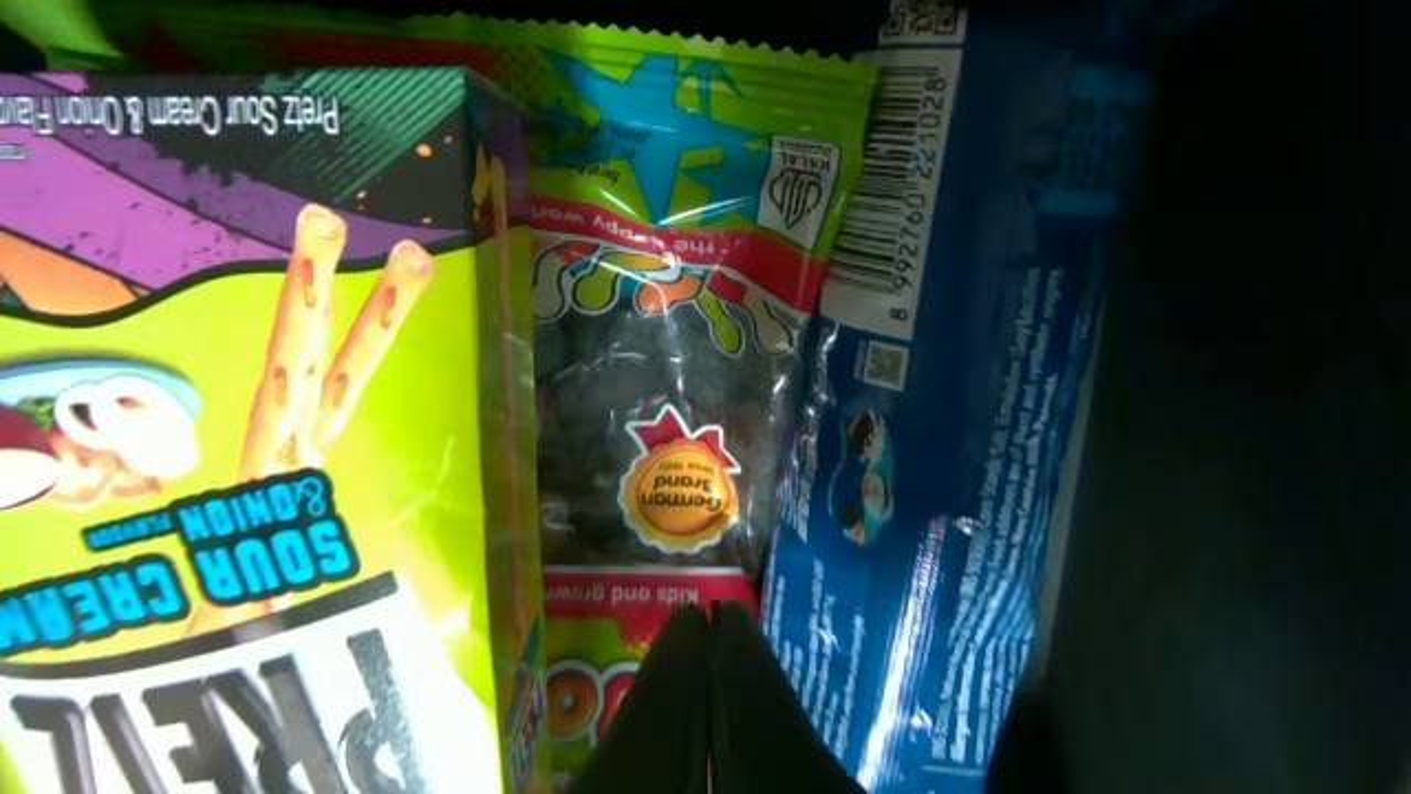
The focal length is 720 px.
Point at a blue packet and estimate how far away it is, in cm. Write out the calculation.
Pixel: (962, 290)
Edges: (807, 359), (1075, 416)
Span in the image = sqrt((1075 - 807)^2 + (416 - 359)^2) = 274 px
True span ≈ 3.9 cm
Distance from the camera = focal length * true span / span in the image = 720 * 3.9 / 274 = 10.2 cm
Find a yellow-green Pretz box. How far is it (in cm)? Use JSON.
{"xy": [272, 592], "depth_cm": 9.1}
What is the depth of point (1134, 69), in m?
0.088
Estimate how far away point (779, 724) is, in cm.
6.2
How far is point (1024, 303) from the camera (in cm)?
9.4
